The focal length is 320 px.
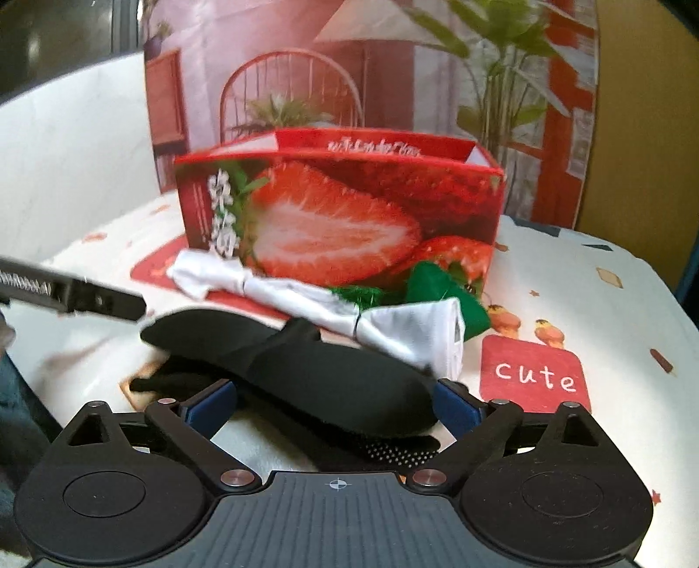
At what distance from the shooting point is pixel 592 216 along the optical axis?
1.731ft

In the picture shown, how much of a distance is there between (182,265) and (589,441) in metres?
0.347

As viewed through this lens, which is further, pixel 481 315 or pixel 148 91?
pixel 148 91

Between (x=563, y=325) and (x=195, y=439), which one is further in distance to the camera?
(x=563, y=325)

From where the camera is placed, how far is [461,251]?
0.246 metres

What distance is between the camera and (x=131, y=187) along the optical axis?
1.055 meters

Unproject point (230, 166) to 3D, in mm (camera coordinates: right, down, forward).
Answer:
(-95, -126, 269)

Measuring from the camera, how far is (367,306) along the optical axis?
272 millimetres

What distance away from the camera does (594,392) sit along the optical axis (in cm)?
18.7

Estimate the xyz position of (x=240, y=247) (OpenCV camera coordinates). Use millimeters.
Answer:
(-96, -58, 318)

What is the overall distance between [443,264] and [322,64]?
63.3cm

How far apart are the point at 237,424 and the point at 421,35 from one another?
74.4 cm

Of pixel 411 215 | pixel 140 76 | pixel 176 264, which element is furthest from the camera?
pixel 140 76

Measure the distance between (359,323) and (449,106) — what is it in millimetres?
584

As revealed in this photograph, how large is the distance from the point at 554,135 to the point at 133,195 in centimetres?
139.6

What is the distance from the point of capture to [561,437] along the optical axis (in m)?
0.061

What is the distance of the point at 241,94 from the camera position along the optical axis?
70.9 cm

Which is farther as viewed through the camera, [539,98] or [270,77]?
[270,77]

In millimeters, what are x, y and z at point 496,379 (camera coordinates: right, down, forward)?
(118, 55, 211)

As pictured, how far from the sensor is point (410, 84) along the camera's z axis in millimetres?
565

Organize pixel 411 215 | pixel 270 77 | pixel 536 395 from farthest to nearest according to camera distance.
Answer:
pixel 270 77
pixel 411 215
pixel 536 395

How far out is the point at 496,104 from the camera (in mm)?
516

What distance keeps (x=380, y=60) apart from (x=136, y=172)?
98.8cm
